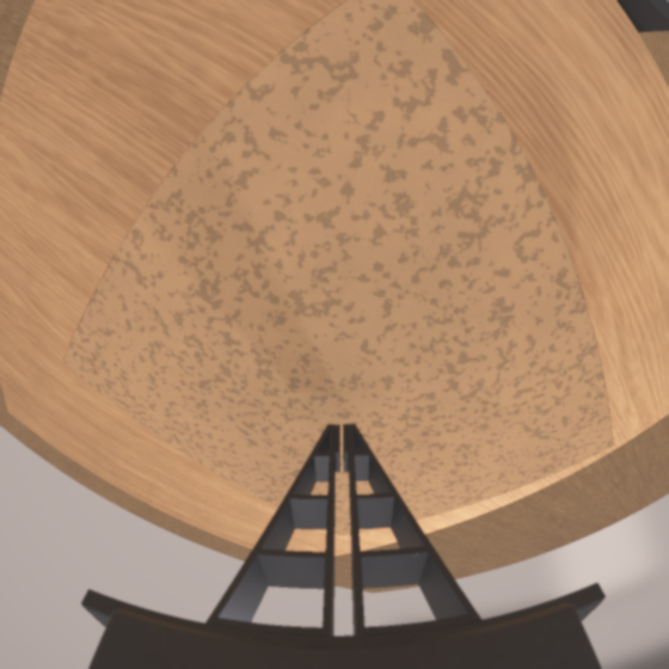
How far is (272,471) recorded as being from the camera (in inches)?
7.48

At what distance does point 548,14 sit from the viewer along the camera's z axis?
0.095m

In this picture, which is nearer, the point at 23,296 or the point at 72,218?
the point at 72,218

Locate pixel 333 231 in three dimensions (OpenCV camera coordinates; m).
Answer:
(0.000, -0.030, 0.097)

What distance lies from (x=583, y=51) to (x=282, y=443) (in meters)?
0.273

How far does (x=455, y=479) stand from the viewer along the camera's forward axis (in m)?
0.180

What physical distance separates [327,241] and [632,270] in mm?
233

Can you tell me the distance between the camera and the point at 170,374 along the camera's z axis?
0.145m

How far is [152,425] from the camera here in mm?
177

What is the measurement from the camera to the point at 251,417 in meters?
0.157

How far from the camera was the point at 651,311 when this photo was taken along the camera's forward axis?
0.638ft

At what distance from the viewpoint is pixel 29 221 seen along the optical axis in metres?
0.198

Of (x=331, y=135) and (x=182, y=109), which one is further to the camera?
(x=182, y=109)

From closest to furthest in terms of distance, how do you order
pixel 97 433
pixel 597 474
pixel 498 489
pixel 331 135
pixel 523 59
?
pixel 331 135
pixel 523 59
pixel 498 489
pixel 97 433
pixel 597 474

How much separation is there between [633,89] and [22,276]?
1.672ft

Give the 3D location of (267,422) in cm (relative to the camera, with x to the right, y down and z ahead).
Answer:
(-3.2, 4.2, 15.8)

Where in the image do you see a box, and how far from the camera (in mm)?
[354,281], 107 mm

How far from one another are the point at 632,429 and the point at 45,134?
638 mm
